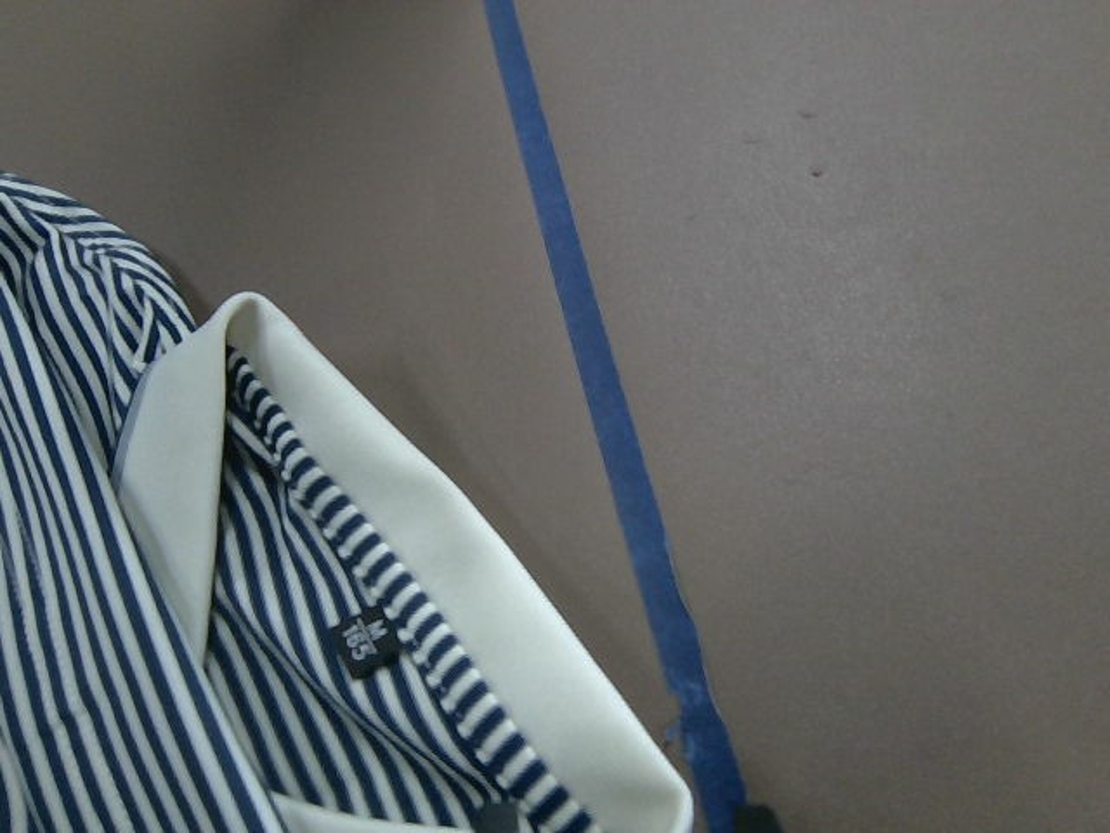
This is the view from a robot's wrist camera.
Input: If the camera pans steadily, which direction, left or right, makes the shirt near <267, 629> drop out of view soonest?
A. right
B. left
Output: A
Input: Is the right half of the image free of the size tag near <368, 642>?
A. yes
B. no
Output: A
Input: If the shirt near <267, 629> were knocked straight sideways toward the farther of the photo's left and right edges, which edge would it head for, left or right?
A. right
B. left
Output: A
